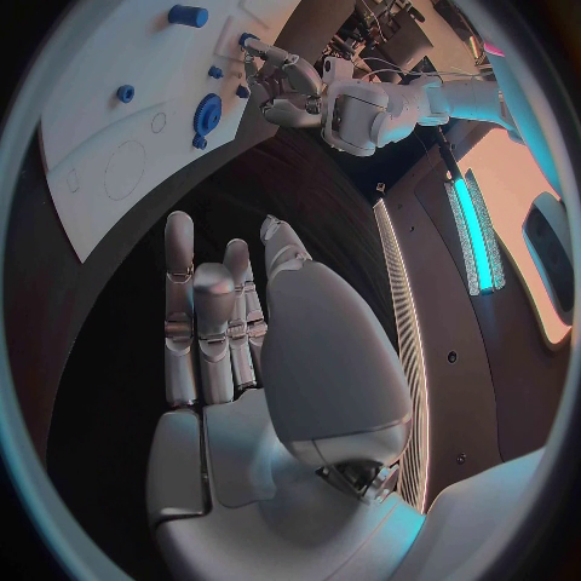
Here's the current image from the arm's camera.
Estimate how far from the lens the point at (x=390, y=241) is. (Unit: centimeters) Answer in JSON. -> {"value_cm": 200.4}
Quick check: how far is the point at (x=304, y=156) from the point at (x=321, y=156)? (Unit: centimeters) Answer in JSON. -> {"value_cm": 57.1}
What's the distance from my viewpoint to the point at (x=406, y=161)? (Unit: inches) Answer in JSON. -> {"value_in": 79.6}
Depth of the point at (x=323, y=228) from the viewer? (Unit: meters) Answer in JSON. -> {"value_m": 1.267}
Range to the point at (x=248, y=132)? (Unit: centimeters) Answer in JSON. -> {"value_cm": 41.5}
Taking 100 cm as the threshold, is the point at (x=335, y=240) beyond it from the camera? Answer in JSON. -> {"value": true}
